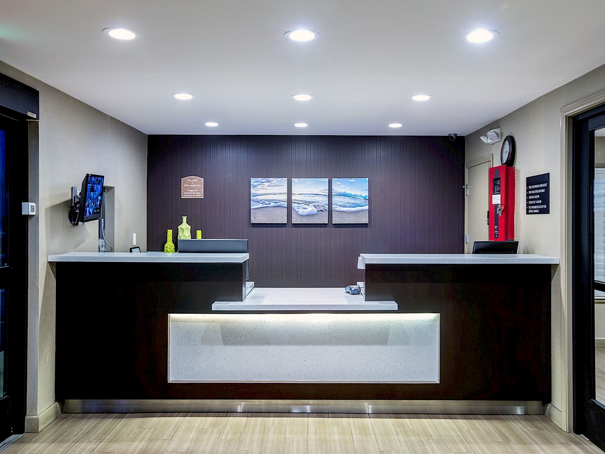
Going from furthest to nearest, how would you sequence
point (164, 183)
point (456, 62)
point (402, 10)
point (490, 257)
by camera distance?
point (164, 183), point (490, 257), point (456, 62), point (402, 10)

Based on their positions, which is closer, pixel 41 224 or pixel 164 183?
pixel 41 224

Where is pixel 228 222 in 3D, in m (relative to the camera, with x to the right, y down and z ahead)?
(-0.92, -0.06, 5.83)

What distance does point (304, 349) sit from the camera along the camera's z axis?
3730mm

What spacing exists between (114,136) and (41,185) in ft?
4.89

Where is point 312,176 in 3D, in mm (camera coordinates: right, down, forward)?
(119, -626, 5828)

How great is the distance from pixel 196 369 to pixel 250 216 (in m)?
2.43

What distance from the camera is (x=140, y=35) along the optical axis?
261cm

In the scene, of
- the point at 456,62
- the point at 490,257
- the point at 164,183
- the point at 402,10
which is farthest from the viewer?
the point at 164,183

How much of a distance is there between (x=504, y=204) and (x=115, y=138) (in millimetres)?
3941

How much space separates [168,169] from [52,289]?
8.23 ft

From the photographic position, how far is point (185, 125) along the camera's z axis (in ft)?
17.1

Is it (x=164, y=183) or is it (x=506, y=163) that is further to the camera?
(x=164, y=183)

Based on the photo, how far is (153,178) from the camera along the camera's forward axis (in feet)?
19.1

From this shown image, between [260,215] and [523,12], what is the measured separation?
3.96 m

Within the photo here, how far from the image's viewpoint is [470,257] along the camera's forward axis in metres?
3.62

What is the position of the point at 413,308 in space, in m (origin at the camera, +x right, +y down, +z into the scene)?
(0.87, 0.64, 3.64)

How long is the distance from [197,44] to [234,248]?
1572 mm

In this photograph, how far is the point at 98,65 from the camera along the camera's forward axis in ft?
10.2

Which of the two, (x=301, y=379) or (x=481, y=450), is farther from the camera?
(x=301, y=379)

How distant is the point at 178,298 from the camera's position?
12.0 ft

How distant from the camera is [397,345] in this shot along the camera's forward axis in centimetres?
372

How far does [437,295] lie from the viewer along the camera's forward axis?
3663 millimetres
